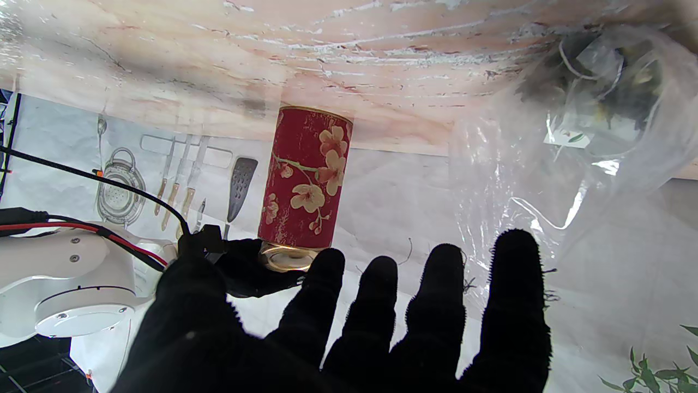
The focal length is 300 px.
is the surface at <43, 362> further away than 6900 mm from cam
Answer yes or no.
No

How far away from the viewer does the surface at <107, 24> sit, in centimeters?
22.5 cm

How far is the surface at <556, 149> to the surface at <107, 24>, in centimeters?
32.1 cm

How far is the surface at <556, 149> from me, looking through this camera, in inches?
6.1 in

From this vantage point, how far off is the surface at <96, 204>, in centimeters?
109.5 cm

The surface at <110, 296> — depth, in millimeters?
275 mm

